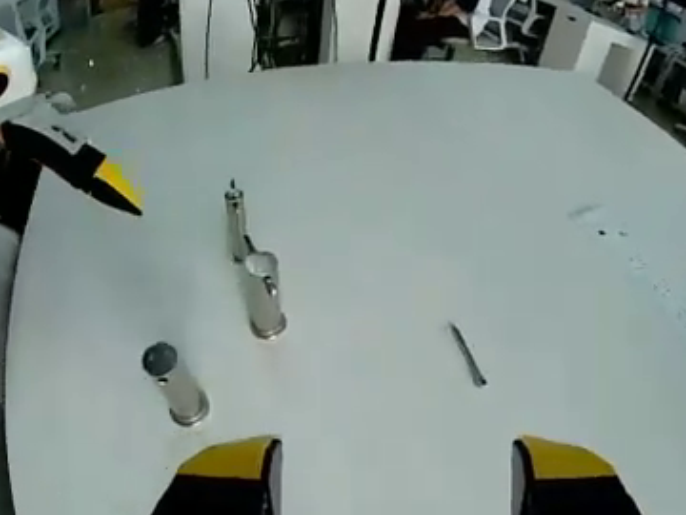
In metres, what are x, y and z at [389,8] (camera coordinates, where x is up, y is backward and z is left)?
(1.329, -1.847, -0.222)

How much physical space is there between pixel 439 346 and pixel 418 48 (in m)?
2.375

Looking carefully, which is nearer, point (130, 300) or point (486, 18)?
point (130, 300)

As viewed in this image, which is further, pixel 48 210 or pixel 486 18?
pixel 486 18

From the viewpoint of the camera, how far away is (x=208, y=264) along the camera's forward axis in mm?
312

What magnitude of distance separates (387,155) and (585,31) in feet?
10.556

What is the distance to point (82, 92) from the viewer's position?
2.219 metres

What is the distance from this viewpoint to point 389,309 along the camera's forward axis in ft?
0.974

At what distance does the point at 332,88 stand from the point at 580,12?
3196 millimetres

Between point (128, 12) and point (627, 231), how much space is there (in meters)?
5.604

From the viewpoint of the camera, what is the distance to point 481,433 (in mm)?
231

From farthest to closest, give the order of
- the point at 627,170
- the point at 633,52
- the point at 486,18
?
the point at 633,52
the point at 486,18
the point at 627,170

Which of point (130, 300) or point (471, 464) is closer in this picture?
point (471, 464)

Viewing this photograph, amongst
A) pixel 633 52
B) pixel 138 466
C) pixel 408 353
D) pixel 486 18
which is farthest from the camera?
pixel 633 52

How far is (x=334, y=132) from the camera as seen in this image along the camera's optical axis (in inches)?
18.46

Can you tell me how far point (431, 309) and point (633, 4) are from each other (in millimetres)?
4500

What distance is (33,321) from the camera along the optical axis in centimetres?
25.4

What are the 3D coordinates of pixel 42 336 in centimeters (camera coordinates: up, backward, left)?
(-6.0, -24.7, 23.8)

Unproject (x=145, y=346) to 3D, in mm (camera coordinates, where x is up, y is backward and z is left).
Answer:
(-61, -256, 140)

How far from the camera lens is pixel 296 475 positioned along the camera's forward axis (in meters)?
0.208

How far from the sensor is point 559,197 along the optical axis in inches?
16.82

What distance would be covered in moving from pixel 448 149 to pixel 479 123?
111 millimetres

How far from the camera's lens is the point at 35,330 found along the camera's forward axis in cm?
24.9
